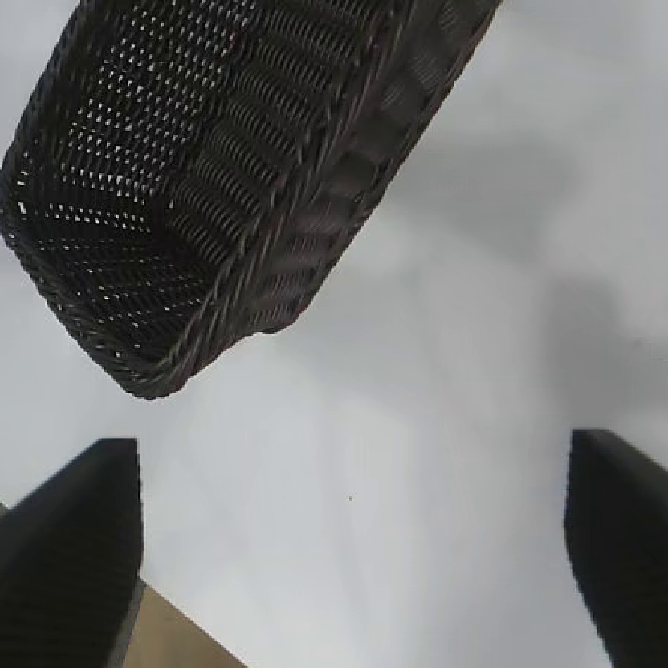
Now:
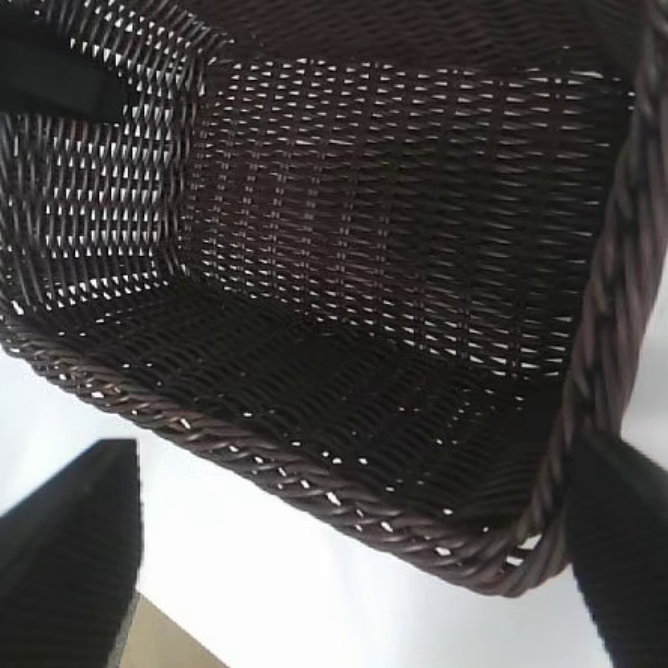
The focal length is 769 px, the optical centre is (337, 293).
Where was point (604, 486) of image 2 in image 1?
on the gripper
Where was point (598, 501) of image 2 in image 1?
on the gripper
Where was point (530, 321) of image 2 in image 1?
moved
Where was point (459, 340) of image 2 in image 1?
moved
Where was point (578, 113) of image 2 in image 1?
moved
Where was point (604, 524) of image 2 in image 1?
on the gripper
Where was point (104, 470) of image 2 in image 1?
on the gripper
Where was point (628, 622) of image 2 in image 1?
on the gripper
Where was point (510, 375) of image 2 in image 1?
moved
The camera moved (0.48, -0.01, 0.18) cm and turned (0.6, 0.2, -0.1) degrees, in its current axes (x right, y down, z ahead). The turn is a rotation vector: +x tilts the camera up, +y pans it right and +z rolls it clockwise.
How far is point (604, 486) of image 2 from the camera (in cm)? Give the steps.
Same point in image 1: it moves with the camera, so can't triangulate
Depth ≈ 10.5 cm
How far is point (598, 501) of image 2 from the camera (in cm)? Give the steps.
Same point in image 1: it moves with the camera, so can't triangulate
Depth ≈ 10.7 cm
